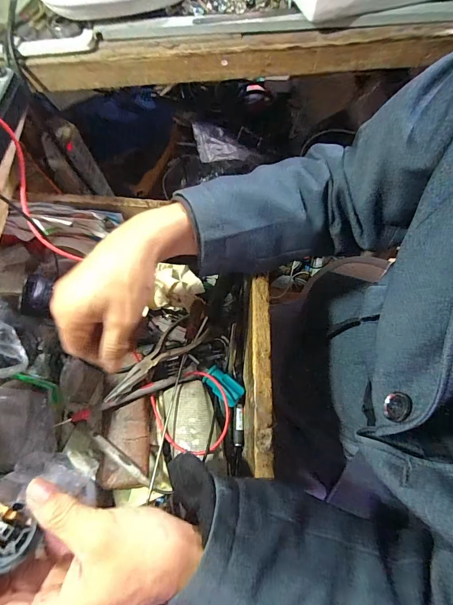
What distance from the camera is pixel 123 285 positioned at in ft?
0.911

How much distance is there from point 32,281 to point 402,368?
398mm

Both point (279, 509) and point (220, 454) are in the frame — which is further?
point (220, 454)

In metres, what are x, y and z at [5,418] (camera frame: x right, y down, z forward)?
(-0.239, 0.126, 0.362)

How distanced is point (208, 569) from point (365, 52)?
1.587 ft

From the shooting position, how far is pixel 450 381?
0.200 meters

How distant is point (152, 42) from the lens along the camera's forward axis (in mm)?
355

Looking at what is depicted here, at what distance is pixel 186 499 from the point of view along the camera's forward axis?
1.032 ft

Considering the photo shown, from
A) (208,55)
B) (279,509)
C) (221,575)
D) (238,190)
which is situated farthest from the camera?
(208,55)

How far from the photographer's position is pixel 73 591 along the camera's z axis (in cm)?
19.9

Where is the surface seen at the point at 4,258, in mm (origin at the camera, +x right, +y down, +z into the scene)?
(-275, -54, 420)

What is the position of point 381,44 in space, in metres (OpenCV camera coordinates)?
(0.160, -0.264, 0.348)

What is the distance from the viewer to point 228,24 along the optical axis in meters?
0.352

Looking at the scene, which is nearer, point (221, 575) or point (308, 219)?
point (221, 575)

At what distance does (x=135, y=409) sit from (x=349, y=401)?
273mm

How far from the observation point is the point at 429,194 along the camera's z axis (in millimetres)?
235

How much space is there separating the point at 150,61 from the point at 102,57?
0.166 feet

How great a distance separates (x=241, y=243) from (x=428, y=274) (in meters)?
0.165

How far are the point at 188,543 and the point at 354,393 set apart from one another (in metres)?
0.283

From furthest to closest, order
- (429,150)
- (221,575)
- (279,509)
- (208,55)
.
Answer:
1. (208,55)
2. (279,509)
3. (429,150)
4. (221,575)

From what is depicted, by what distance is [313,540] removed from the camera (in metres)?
0.269

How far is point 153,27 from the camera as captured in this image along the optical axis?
35.2cm

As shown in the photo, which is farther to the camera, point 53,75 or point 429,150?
point 53,75
